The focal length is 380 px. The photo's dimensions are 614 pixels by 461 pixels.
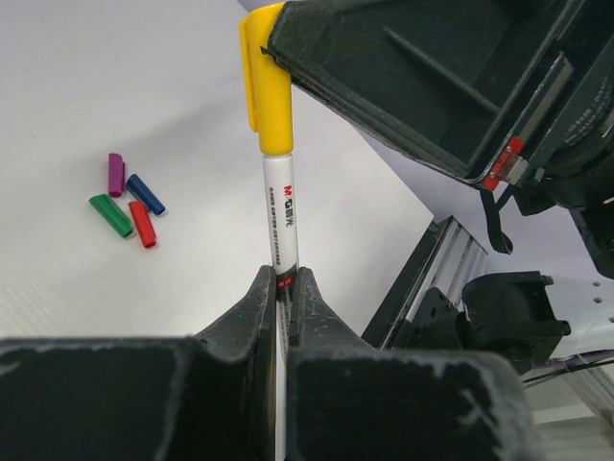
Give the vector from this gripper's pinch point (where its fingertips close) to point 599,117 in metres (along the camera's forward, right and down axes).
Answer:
(0.002, 0.118, -0.066)

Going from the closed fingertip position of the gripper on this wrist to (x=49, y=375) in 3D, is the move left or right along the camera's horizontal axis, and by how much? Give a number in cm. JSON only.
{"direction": "left", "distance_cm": 2.4}

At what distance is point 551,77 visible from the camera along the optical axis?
121mm

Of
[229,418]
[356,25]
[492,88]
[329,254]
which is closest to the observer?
[229,418]

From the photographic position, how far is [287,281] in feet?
0.432

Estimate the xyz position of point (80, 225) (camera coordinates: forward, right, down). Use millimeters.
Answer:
(292, -177, -6)

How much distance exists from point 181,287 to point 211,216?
8.3 centimetres

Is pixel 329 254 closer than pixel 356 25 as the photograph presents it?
No

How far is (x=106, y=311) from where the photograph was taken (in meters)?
0.272

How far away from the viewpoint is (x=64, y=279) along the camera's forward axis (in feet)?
0.876

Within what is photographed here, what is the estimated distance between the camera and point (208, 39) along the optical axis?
1.674 ft

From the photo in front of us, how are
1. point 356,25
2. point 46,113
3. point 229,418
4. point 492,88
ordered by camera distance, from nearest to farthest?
point 229,418, point 356,25, point 492,88, point 46,113

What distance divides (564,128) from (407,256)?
1.311ft

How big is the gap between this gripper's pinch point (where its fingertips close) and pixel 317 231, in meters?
0.293

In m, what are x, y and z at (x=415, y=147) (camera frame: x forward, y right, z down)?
(0.126, 0.037, -0.029)

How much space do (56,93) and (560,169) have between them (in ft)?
1.299

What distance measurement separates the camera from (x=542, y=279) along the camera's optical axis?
0.343 m

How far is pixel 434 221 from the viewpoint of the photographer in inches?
26.43

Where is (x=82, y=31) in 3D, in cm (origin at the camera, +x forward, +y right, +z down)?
(39.2, -23.7, -21.3)

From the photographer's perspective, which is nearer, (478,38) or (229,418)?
(229,418)

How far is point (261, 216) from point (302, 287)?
291 millimetres

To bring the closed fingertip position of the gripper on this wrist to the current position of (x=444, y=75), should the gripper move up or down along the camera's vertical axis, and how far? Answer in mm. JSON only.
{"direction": "up", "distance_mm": 68}

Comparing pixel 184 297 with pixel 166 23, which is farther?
pixel 166 23

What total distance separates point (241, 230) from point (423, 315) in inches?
9.66

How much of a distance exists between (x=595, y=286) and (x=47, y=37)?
56.5 cm

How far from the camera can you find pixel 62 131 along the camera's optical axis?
0.323m

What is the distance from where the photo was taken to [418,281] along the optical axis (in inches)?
19.73
